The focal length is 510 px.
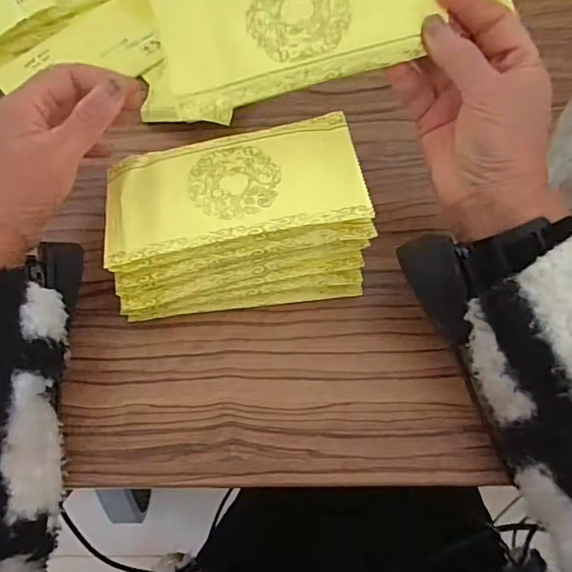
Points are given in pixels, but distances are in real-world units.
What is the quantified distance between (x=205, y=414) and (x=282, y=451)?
0.190ft

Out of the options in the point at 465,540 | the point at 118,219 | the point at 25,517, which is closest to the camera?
the point at 25,517

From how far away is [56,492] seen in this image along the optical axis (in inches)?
12.13

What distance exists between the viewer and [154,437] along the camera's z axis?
341mm

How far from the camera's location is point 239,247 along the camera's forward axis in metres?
0.33

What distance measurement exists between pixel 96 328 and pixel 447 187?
261 millimetres

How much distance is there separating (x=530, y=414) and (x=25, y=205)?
31.5cm

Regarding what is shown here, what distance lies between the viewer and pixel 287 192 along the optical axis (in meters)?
0.33

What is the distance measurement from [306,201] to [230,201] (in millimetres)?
49

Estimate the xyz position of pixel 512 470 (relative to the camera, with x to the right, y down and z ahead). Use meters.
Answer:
(0.137, 0.113, 0.330)

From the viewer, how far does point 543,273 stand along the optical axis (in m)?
0.28

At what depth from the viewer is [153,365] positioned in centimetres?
36.3

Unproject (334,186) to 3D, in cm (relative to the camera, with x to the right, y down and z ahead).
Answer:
(3.0, -6.4, 33.6)

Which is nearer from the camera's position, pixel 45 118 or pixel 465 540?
pixel 45 118

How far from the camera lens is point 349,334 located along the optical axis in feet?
1.22

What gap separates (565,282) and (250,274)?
184 mm

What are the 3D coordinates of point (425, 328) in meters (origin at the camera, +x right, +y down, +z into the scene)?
(0.095, 0.029, 0.367)

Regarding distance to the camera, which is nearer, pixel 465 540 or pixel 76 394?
pixel 76 394

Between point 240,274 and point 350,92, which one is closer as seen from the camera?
point 240,274

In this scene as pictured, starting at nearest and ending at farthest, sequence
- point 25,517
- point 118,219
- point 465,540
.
1. point 25,517
2. point 118,219
3. point 465,540

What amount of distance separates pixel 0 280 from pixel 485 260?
0.916 ft

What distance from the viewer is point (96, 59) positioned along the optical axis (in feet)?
1.53

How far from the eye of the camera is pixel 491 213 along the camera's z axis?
12.45 inches
